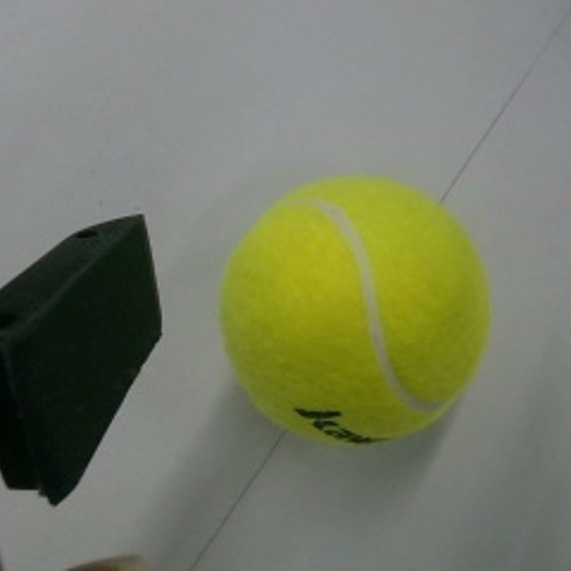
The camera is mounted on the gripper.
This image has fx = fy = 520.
For a two-finger grasp, how wide is the tennis ball?

60 millimeters

What's the z-distance of the tennis ball from the camera?

101 millimeters

